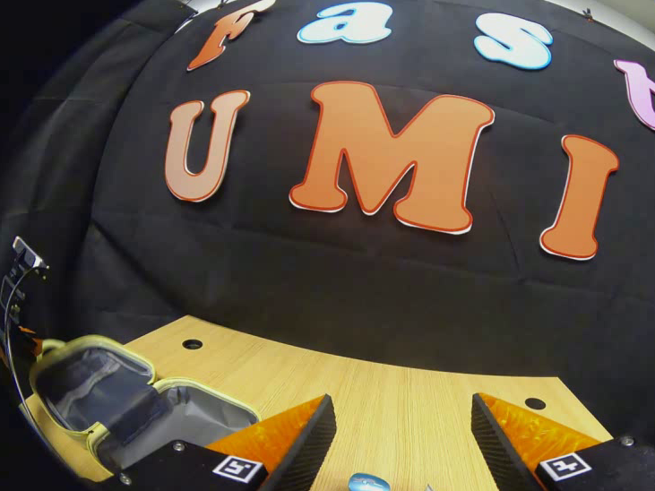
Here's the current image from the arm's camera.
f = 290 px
> Now find how far the wooden table seen at column 396, row 408 is from the point at column 642, row 307. [cm] Roughly is fine. Use a full sentence.
Measured point to point, the point at column 642, row 307 and the wooden table seen at column 396, row 408 are 68 cm apart.
> Now find how far the point at column 202, row 176 is from the point at column 601, row 234. [cm] Roughly is fine. Use a full sentence.
Measured point to point, the point at column 601, row 234 and the point at column 202, row 176 are 90 cm apart.
> Now find how far the point at column 220, row 83 is from the point at column 462, row 254. [cm] Roughly is fine. Use a full sentence.
Measured point to point, the point at column 462, row 254 and the point at column 220, row 83 are 75 cm apart.
> Now find how far the point at column 368, row 464 is from the point at column 379, row 153. [cm] Roughly is fine. Use a full sentence.
Measured point to point, the point at column 379, row 153 and the point at column 368, row 464 are 59 cm apart.
